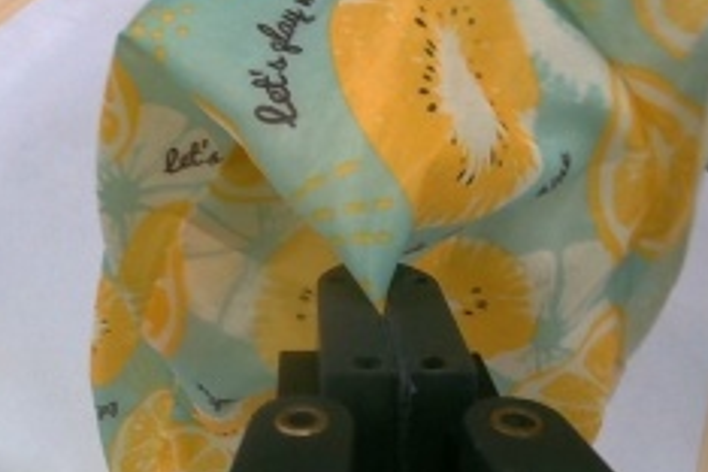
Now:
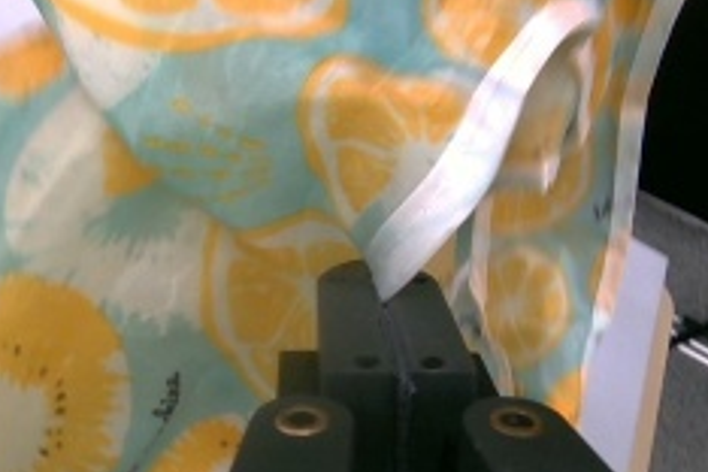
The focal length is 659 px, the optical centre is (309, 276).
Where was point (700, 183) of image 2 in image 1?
out of view
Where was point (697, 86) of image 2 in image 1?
out of view
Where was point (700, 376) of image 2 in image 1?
out of view
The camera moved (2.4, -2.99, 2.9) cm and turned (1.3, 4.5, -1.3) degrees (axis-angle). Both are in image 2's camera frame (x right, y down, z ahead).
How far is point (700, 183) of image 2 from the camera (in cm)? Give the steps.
Same point in image 1: out of view, so can't triangulate
Depth by eye ≈ 136.2 cm
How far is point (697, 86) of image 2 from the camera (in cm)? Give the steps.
Same point in image 1: out of view, so can't triangulate
Depth by eye ≈ 120.4 cm
